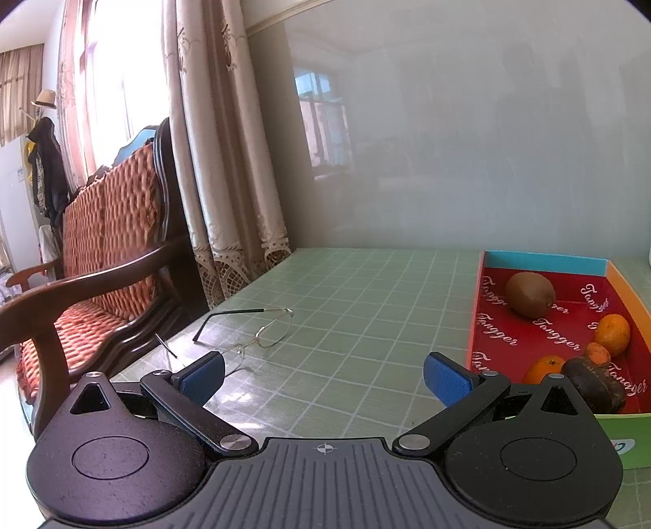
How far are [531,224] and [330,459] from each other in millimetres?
519

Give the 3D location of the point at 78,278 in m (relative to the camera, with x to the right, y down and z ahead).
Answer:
(-0.459, -0.006, 0.429)

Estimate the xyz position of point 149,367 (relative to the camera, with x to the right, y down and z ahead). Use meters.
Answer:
(-0.198, 0.097, 0.293)

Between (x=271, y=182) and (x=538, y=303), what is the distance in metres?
0.52

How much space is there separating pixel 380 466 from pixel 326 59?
62.5cm

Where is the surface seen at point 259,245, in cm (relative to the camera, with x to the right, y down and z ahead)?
(-14.5, -7.9, 65.7)

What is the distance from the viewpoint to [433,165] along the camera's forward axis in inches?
18.51

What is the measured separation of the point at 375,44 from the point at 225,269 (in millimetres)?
527

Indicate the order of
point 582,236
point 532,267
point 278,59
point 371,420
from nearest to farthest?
point 371,420 → point 532,267 → point 582,236 → point 278,59

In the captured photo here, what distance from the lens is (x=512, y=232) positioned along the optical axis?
44.3 cm

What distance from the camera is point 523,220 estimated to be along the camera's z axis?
1.398 ft

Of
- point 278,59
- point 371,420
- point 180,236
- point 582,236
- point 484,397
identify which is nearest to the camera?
point 484,397

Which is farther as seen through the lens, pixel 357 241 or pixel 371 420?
pixel 357 241

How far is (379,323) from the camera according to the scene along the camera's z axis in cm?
31.9

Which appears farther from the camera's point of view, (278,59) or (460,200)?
(278,59)

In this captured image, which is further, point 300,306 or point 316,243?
point 316,243

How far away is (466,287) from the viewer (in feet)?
1.17

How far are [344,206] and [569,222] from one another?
427 millimetres

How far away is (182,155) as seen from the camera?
0.53 m

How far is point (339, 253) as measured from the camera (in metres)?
0.55

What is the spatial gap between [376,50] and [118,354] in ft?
2.66

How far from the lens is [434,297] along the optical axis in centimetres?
34.9

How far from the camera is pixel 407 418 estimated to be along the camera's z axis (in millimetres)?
196
